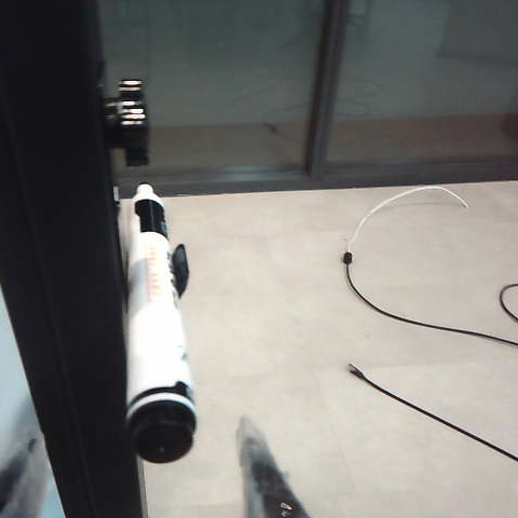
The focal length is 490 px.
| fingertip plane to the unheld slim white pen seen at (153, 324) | 3.8cm |
